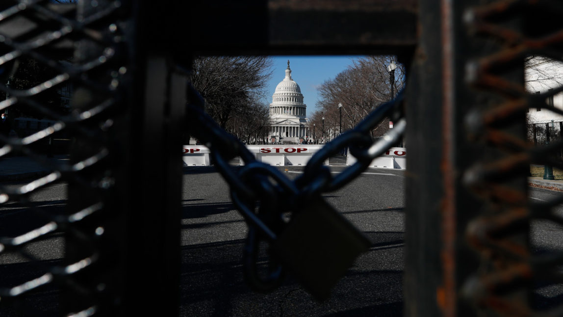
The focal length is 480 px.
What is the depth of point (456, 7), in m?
0.323
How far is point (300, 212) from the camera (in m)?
0.335
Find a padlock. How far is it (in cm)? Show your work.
Position in the image: (319, 247)
Endpoints: (315, 297), (322, 198)
Size in pixels = √((322 - 315)² + (297 - 198)²) = 99 px
Real size ≈ 7.0 cm
Distance = focal length · real size / size in pixels = 480 · 7.0 / 99 = 33.9 cm
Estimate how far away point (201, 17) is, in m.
0.331
